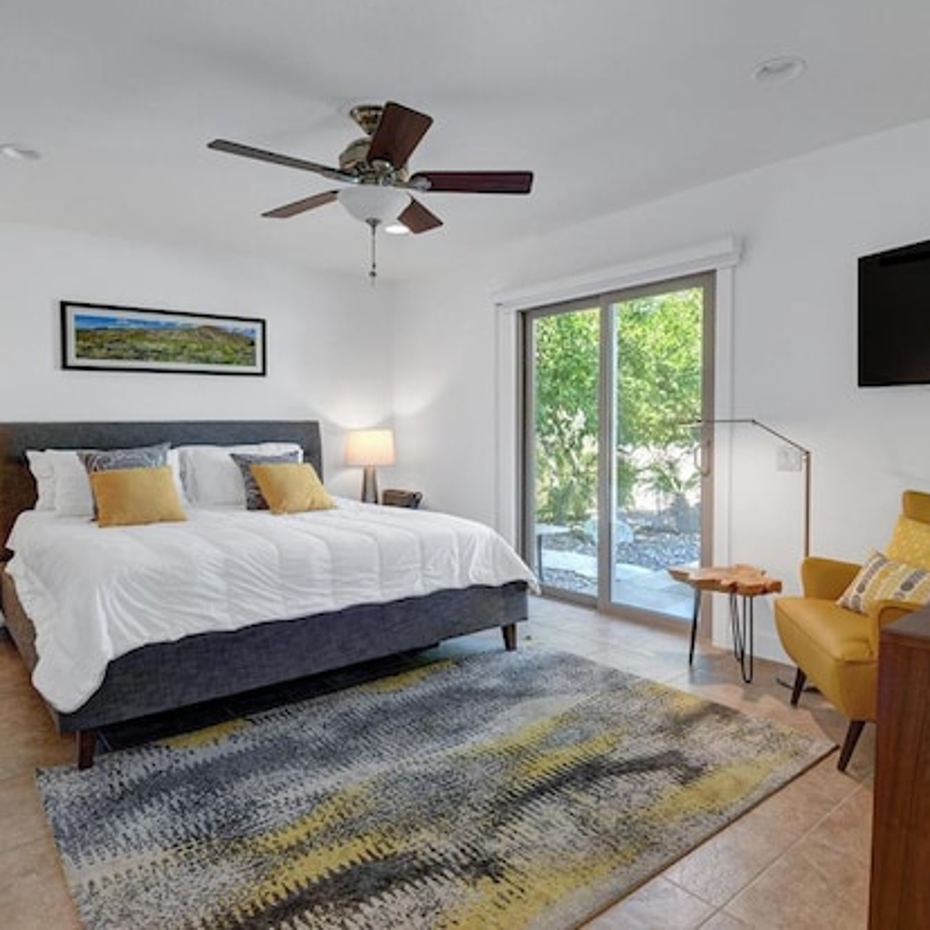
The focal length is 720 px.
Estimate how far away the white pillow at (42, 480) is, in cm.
428.1
